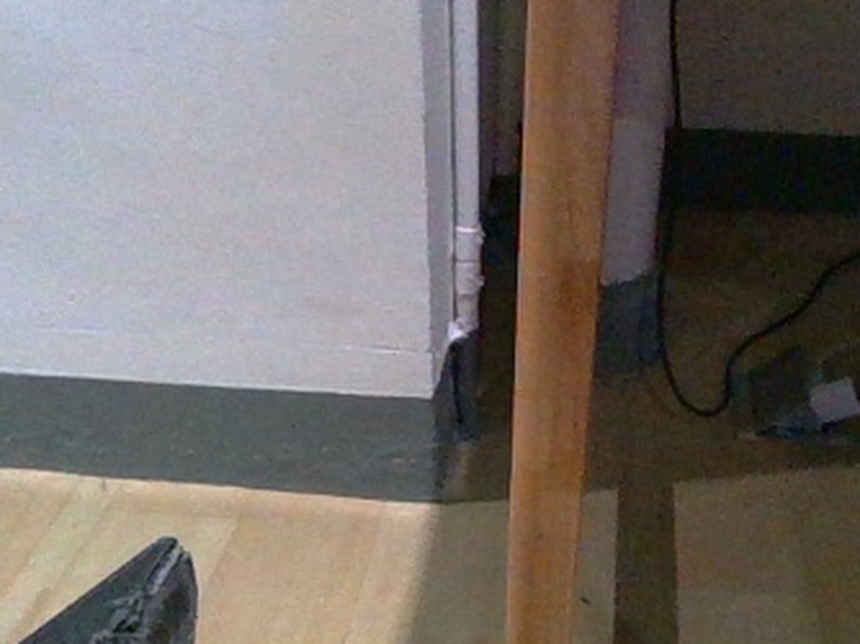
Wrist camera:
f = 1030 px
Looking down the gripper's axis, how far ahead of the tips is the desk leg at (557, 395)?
349 mm.
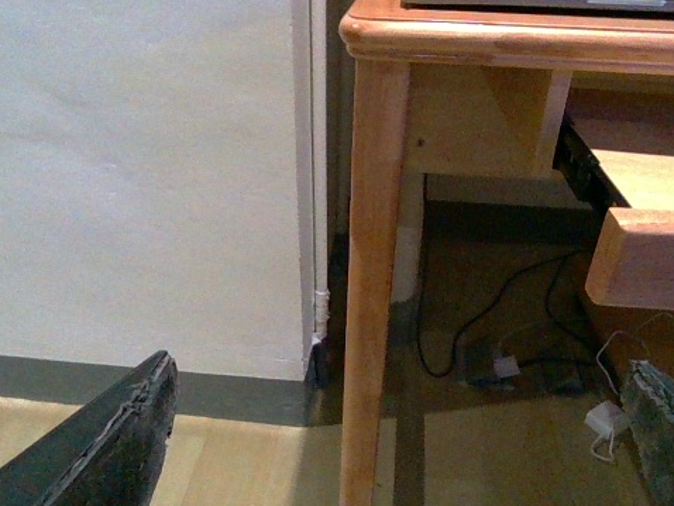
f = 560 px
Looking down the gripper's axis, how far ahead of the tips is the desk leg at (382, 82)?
325 mm.
